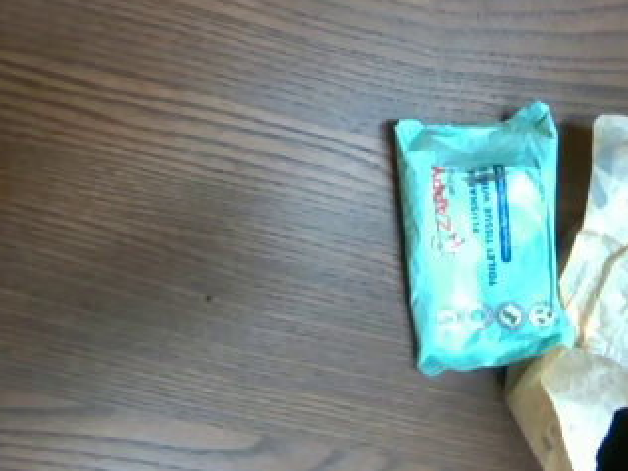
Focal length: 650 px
Input: From this view, does the teal packet appear narrower than 0.038 m? Write 1 for yes and 0 for no.
Output: 0
Input: With the wrist camera held in place, toward which side should the teal packet be moved to centre it horizontally in the image?
Output: left
